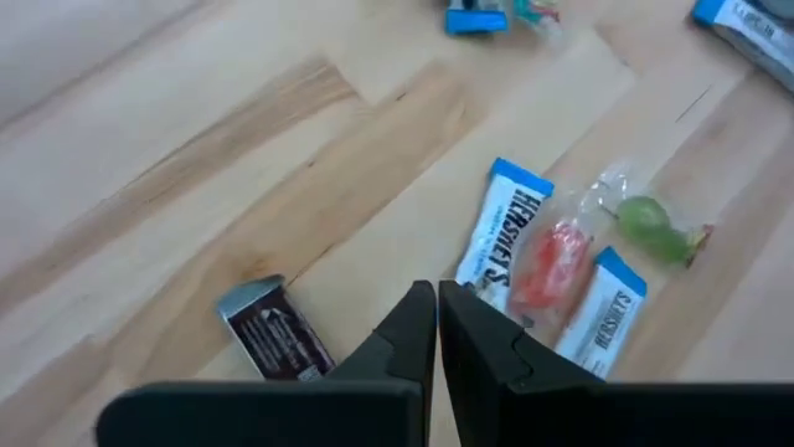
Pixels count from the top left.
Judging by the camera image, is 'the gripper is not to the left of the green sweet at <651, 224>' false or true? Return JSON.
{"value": "false"}
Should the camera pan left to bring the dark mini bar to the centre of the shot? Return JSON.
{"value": "yes"}
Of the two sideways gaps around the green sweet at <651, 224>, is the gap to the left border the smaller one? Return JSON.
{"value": "no"}
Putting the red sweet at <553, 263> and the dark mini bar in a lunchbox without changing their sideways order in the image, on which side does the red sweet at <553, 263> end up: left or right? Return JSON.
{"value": "right"}
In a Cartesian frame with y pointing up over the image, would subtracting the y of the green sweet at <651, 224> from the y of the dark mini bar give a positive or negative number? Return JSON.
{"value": "negative"}
